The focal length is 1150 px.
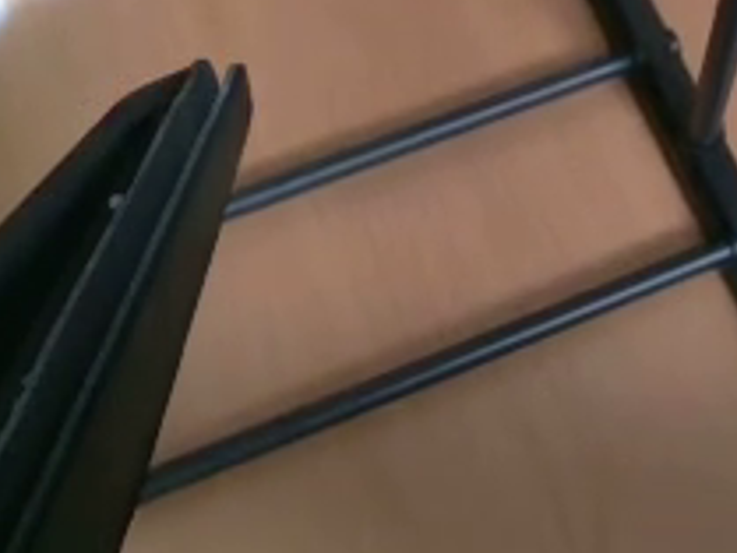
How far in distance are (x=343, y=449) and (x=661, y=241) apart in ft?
0.834

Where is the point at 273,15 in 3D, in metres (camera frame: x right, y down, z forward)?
(-0.072, -0.200, 0.891)

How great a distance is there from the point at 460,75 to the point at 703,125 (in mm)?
199

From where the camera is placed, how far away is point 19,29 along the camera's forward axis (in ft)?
3.004

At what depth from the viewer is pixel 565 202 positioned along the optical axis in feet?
2.640

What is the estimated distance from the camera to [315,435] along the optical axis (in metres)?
0.779

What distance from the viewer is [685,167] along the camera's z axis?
787 mm

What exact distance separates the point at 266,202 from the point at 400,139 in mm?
103

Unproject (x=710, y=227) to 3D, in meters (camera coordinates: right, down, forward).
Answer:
(0.235, -0.033, 0.773)

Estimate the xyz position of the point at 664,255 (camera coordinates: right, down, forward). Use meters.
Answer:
(0.204, -0.014, 0.782)

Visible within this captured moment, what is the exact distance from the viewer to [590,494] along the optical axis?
0.736m

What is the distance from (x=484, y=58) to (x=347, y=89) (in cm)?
10.5

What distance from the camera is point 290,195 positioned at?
32.63 inches

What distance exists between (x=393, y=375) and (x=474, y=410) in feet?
0.189

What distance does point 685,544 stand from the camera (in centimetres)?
71.6

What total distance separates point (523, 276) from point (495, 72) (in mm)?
163

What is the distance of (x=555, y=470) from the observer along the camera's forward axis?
2.445 feet

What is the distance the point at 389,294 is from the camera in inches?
31.59
